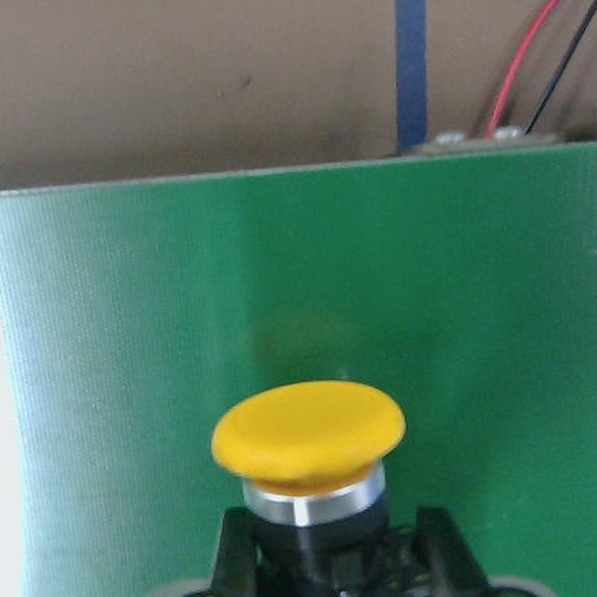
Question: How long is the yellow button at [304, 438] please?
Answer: 1.6 inches

